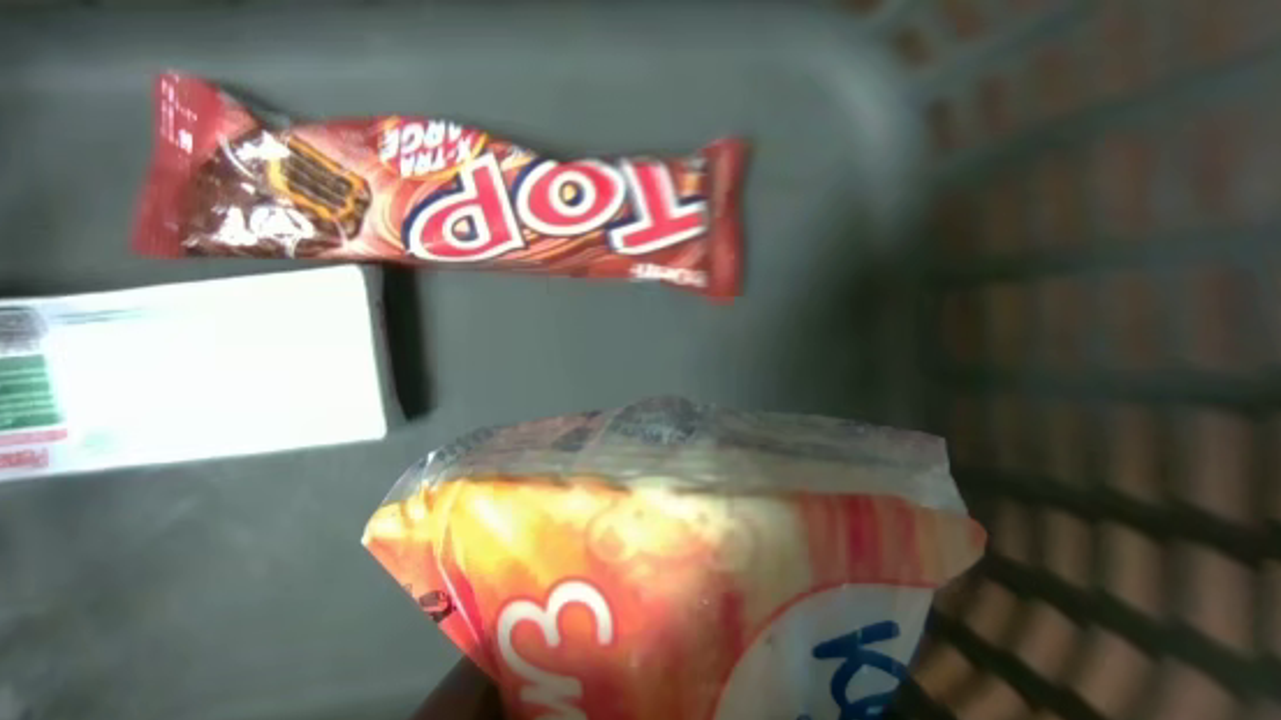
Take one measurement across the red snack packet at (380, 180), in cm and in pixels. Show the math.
Actual size ≈ 17.8 cm
Opposite edges: (151, 164), (736, 207)
Size in the image = sqrt((736 - 151)^2 + (207 - 164)^2) = 587 px
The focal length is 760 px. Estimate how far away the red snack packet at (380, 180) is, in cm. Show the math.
Distance from the camera = focal length * actual size / size in the image = 760 * 17.8 / 587 = 23.0 cm
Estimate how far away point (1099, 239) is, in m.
0.199
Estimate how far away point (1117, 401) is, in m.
0.199
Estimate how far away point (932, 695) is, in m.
0.236
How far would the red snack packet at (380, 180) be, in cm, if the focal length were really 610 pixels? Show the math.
Distance from the camera = focal length * actual size / size in the image = 610 * 17.8 / 587 = 18.5 cm
